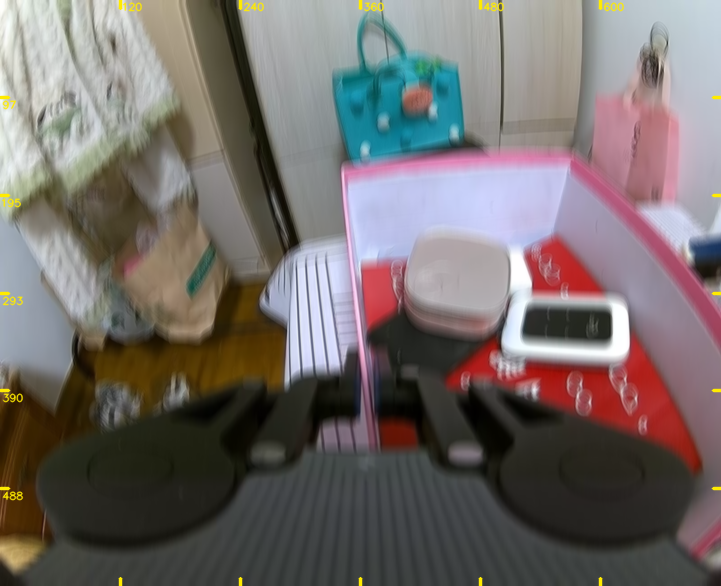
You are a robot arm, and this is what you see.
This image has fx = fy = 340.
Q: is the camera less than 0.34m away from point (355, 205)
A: Yes.
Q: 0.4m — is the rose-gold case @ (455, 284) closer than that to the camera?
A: Yes.
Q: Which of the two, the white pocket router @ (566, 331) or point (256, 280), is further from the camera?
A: Point (256, 280), I'd say.
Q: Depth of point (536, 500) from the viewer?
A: It's roughly 0.043m from the lens.
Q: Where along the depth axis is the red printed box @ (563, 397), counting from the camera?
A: 0.187m, roughly.
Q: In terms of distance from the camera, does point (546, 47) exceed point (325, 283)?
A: Yes.
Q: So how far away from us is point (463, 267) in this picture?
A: About 0.229m.
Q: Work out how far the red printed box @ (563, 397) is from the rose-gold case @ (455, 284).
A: About 0.110m.
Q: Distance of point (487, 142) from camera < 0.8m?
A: No.
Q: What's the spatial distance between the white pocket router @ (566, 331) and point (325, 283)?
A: Approximately 0.211m.
